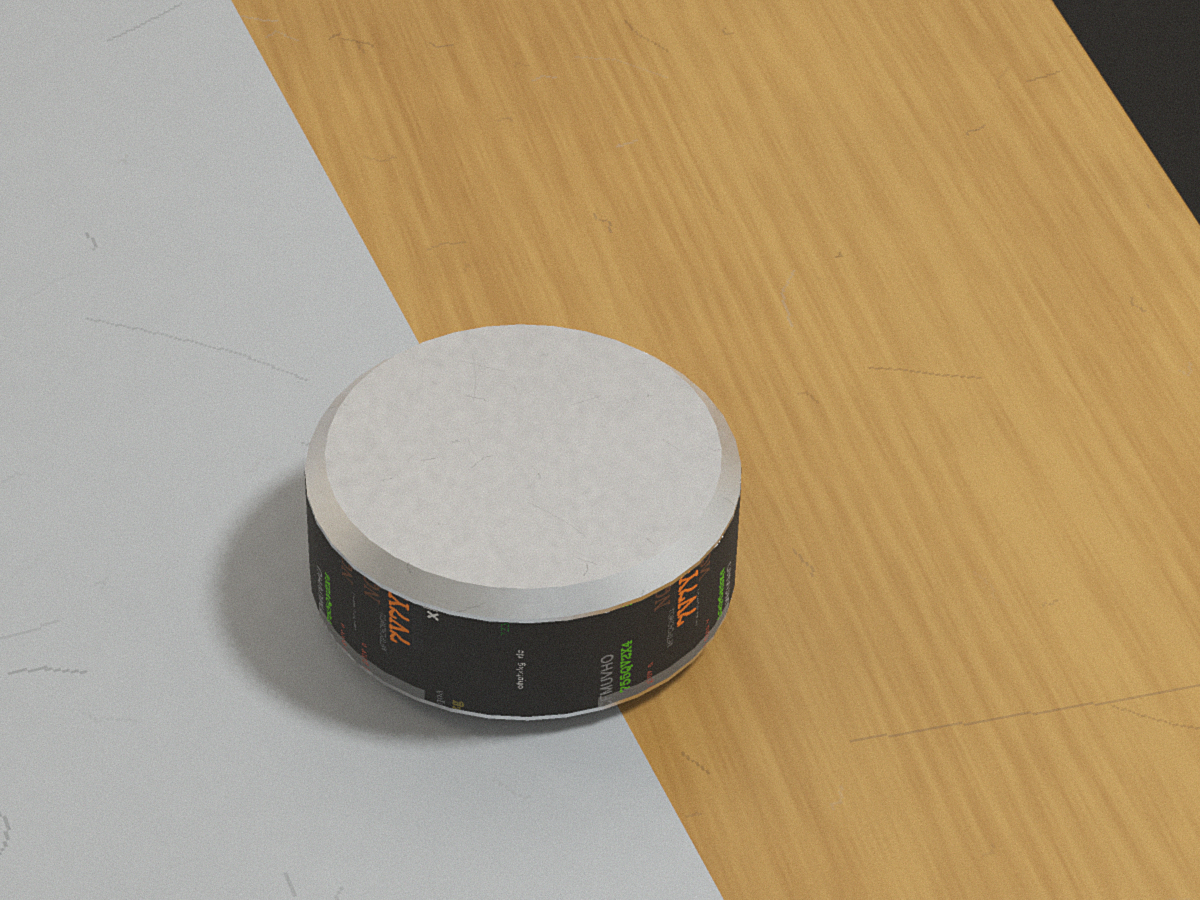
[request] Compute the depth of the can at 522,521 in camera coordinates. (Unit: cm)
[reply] approx. 63.7 centimetres
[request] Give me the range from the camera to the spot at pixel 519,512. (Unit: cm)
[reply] approx. 63.8 centimetres
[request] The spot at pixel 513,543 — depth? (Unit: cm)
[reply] approx. 63.2 centimetres
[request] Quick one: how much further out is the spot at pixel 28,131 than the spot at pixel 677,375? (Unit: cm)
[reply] approx. 11.5 centimetres
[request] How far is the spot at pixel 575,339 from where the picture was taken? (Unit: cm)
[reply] approx. 67.7 centimetres
